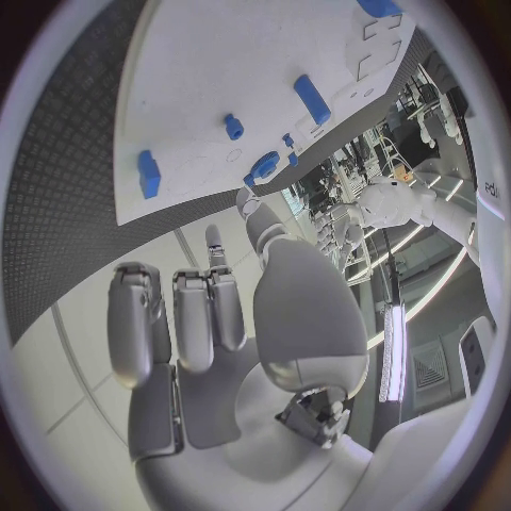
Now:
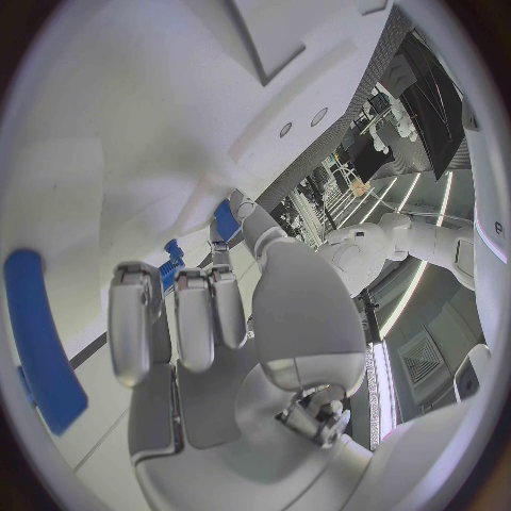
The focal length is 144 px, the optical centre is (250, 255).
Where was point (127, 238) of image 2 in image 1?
[291, 109]
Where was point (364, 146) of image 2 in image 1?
[411, 132]
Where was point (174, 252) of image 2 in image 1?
[288, 138]
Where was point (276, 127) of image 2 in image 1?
[349, 92]
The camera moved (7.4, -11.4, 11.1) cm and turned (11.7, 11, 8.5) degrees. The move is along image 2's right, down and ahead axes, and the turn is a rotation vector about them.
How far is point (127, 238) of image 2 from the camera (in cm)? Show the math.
In image 1: (291, 109)
Lens distortion: too large to triangulate
Estimated depth: about 6.7 cm
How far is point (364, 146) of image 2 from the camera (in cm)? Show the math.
In image 1: (411, 132)
Lens distortion: too large to triangulate
Estimated depth: about 224.5 cm
